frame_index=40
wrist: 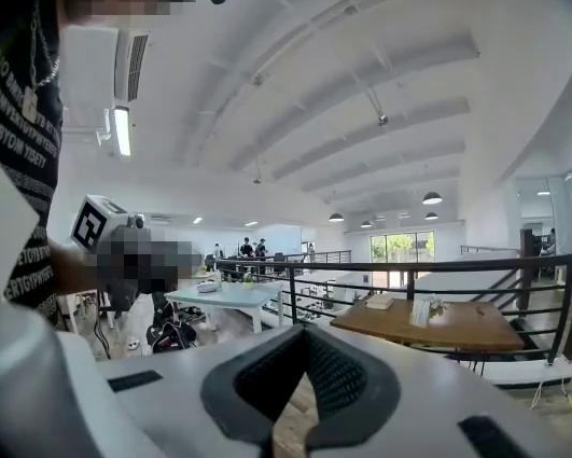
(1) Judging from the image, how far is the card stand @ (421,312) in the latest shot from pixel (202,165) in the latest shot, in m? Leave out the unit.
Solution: 5.13
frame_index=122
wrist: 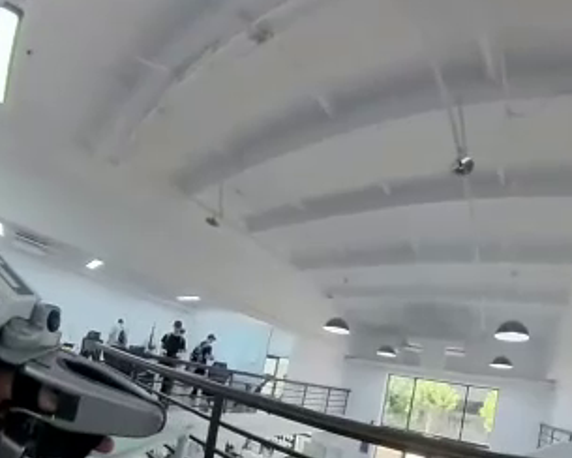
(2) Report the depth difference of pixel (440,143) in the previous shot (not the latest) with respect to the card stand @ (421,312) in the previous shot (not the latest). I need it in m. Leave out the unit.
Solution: 2.31
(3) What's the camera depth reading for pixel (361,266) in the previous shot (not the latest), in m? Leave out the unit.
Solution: 1.38
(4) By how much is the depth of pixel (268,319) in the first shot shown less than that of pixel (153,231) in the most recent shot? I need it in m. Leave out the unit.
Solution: 2.32
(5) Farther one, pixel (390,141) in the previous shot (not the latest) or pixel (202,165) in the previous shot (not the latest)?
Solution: pixel (202,165) in the previous shot (not the latest)
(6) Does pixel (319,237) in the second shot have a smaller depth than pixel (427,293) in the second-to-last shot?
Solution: No.
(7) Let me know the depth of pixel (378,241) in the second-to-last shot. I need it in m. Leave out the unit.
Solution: 5.59
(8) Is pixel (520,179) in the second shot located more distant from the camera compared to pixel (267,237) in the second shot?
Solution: No.
